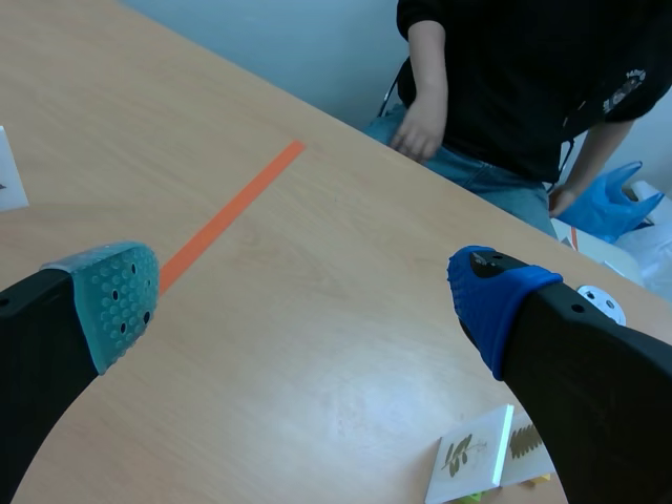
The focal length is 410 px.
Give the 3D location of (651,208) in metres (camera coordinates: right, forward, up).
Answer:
(1.181, 1.549, 0.158)

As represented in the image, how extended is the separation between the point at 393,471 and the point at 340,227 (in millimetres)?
269

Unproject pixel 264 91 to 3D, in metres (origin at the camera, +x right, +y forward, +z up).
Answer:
(-0.119, 0.621, 0.240)

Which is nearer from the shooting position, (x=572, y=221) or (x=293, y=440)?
(x=293, y=440)

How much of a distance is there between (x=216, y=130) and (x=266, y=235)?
181mm

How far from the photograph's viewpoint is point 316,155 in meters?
0.57

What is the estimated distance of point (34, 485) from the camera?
27.5 cm

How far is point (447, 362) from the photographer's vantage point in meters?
0.43

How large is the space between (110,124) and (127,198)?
0.409 ft

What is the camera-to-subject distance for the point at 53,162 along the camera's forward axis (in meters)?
0.44

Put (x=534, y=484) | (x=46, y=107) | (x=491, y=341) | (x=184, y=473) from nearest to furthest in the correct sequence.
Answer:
(x=491, y=341), (x=184, y=473), (x=534, y=484), (x=46, y=107)

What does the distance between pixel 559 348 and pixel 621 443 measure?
0.02 meters

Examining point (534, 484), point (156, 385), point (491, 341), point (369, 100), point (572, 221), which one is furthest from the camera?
point (572, 221)

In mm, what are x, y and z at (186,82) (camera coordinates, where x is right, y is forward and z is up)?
(-223, 583, 239)

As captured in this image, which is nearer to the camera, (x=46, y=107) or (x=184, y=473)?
(x=184, y=473)

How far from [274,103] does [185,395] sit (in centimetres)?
43.8

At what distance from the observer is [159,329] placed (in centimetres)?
36.3

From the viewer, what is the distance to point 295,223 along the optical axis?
484 mm

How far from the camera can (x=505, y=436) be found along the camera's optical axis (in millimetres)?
291

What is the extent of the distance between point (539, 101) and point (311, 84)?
565 millimetres

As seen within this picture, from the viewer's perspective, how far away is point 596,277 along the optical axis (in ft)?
1.93

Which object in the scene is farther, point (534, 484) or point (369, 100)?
point (369, 100)

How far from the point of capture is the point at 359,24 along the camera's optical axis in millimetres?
948
